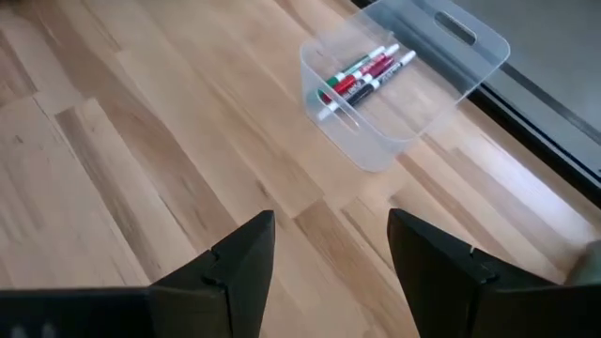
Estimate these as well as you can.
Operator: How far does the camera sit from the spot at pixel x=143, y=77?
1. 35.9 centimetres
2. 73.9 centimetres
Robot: 1
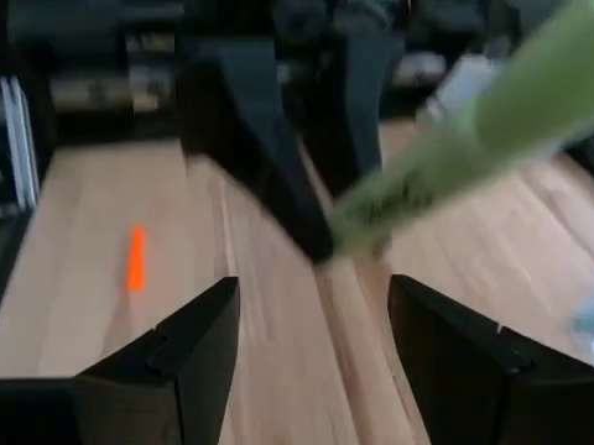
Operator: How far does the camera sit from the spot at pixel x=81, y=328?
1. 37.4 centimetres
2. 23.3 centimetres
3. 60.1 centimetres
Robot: 1
